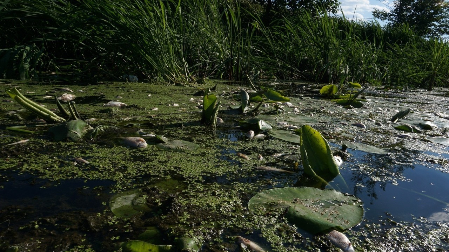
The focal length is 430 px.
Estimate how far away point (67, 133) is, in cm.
116.2
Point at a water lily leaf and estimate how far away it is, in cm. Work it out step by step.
Pixel: (310, 207)
Endpoints: (249, 199), (362, 214)
Size in the image = √((362 − 249)² + (214 − 199)²) = 114 px
Real size ≈ 23.1 cm
Distance from the camera = focal length × real size / size in the image = 430 × 23.1 / 114 = 87.1 cm
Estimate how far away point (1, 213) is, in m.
0.78
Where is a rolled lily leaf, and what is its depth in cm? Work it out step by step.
Pixel: (317, 155)
Endpoints: (303, 125), (329, 181)
Size in the image = √((329 − 303)² + (181 − 125)²) = 62 px
Real size ≈ 14.7 cm
Distance from the camera = focal length × real size / size in the image = 430 × 14.7 / 62 = 102.0 cm
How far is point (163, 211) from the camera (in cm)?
82.4
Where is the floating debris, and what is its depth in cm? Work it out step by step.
Pixel: (272, 169)
Endpoints: (256, 167), (294, 172)
Size in the image = √((294 − 256)² + (172 − 167)²) = 38 px
Real size ≈ 9.6 cm
Distance from the camera = focal length × real size / size in the image = 430 × 9.6 / 38 = 108.6 cm
